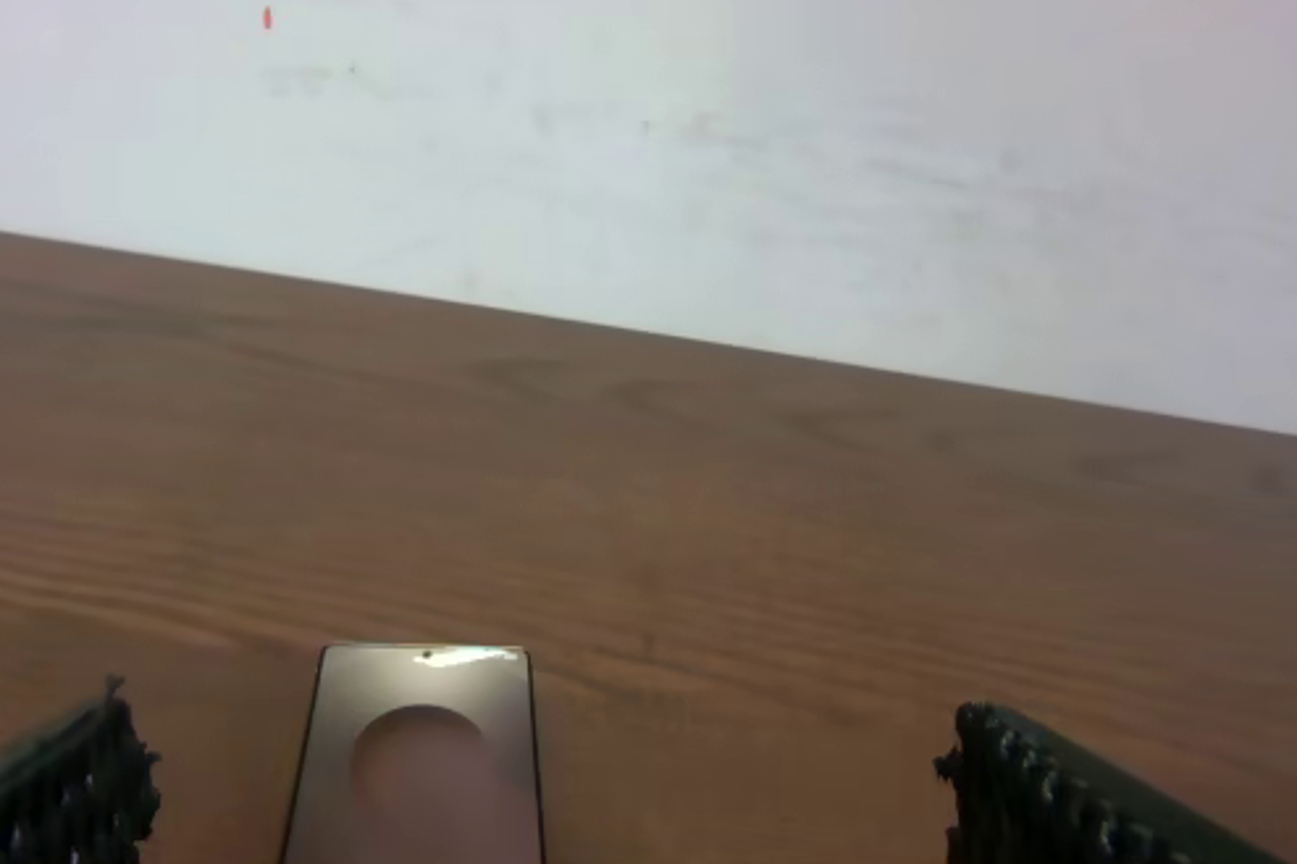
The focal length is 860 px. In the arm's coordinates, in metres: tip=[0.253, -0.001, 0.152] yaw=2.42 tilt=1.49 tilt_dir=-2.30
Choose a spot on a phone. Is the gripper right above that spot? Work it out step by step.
Phone: pixel (416, 844)
Going straight down, the gripper lands: below the image
Offset right in the image ≈ -0.019 m
Offset up in the image ≈ 0.095 m
Image right, in the arm's axes = (cos(yaw), sin(yaw)) = (cos(2.42), sin(2.42)) = (-0.751, 0.661)
Image up, in the arm's axes = (-sin(yaw), cos(yaw)) = (-0.661, -0.751)
Move = offset right × image right + offset up × image up = -0.019 × (-0.751, 0.661) + 0.095 × (-0.661, -0.751) = (-0.049, -0.084) m
Goal = tip + move = (0.253, -0.001) + (-0.049, -0.084) = (0.204, -0.085) m
Length of the move = √((-0.049)² + (-0.084)²) = 0.097 m
Lined up (within 0.02 m)? 0.097 ≥ 0.02, so no
